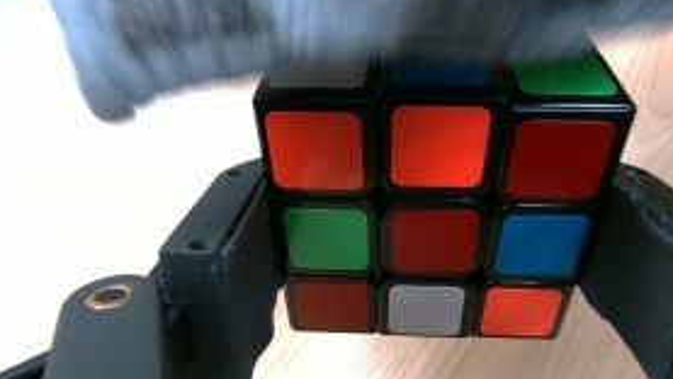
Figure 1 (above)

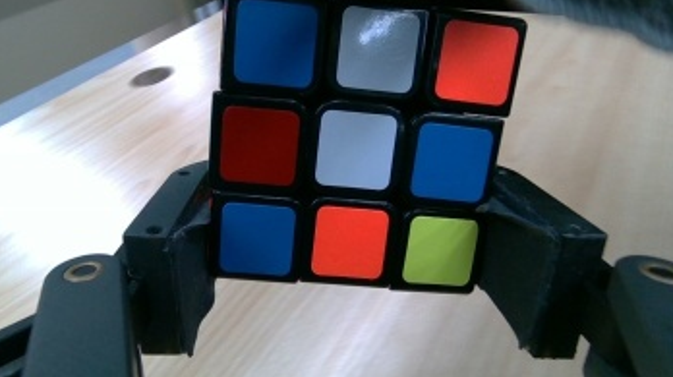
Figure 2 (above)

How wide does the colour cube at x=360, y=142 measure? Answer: ~6 centimeters
